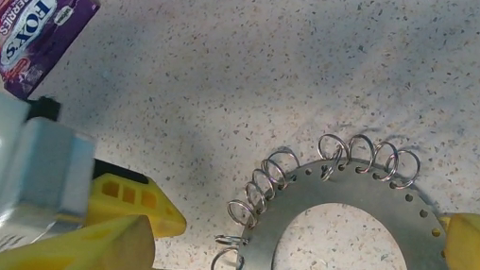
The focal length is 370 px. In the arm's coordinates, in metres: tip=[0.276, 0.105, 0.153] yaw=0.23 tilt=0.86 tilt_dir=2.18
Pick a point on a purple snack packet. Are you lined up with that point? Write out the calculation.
Purple snack packet: at (39, 12)
Going straight down, the gripper lands at: (395, 224)
Gap right in the image ~ -0.347 m
Gap up in the image ~ 0.215 m
Image right, in the arm's axes = (cos(yaw), sin(yaw)) = (cos(0.23), sin(0.23)) = (0.974, 0.228)
Image up, in the arm's axes = (-sin(yaw), cos(yaw)) = (-0.228, 0.974)
Move = gap right * image right + gap up * image up = -0.347 * (0.974, 0.228) + 0.215 * (-0.228, 0.974) = (-0.387, 0.130) m
Goal = tip + move = (0.276, 0.105) + (-0.387, 0.130) = (-0.111, 0.235) m
Length of the move = sqrt((-0.387)**2 + 0.130**2) = 0.408 m
Lined up (within 0.02 m)? 0.408 >= 0.02, so no
